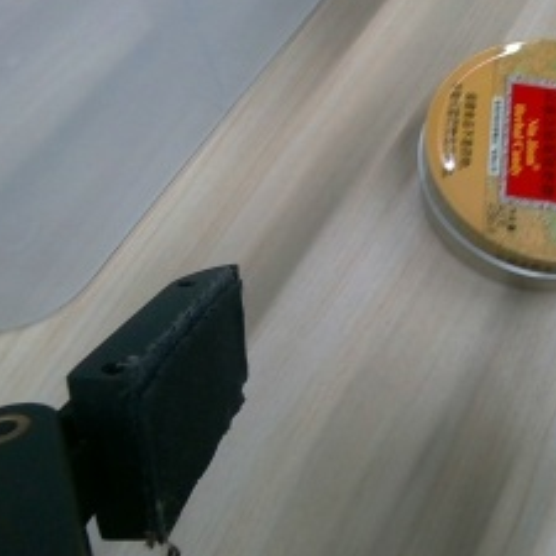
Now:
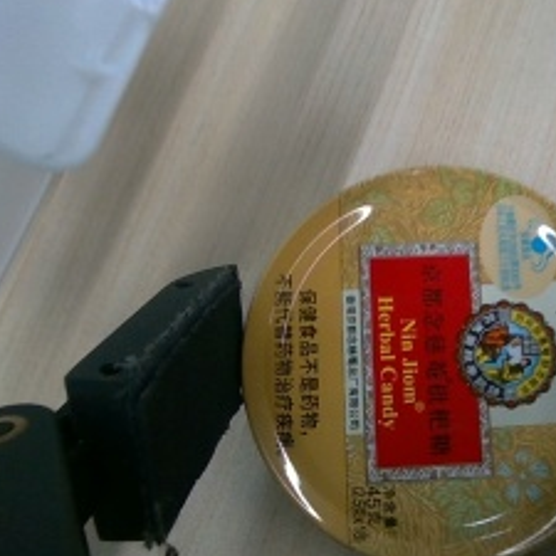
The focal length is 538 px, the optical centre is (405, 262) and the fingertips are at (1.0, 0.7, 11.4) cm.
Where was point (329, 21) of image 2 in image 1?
out of view
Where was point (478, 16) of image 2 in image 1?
out of view
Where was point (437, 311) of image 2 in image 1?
[552, 117]
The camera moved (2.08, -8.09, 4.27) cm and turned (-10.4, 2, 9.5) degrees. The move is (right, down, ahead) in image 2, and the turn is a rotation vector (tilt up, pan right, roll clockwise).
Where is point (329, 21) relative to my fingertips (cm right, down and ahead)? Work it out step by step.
Same point in image 1: out of view, so can't triangulate
Estimated depth: about 13.3 cm
Right of the camera = (x - centre x) * depth / focal length = (329 - 405) * 13.3 / 538 = -1.9 cm
Down from the camera = (y - centre y) * depth / focal length = (21 - 262) * 13.3 / 538 = -6.0 cm
Offset = (right, down, depth) - fingertips = (-1.9, -6.0, 13.3) - (1.0, 0.7, 11.4) = (-2.9, -6.7, 1.9) cm
Between the fingers? no
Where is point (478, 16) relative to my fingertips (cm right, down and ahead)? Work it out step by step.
Same point in image 1: out of view, so can't triangulate
Estimated depth: about 13.5 cm
Right of the camera = (x - centre x) * depth / focal length = (478 - 405) * 13.5 / 538 = 1.8 cm
Down from the camera = (y - centre y) * depth / focal length = (16 - 262) * 13.5 / 538 = -6.2 cm
Offset = (right, down, depth) - fingertips = (1.8, -6.2, 13.5) - (1.0, 0.7, 11.4) = (0.8, -6.9, 2.1) cm
Between the fingers? no
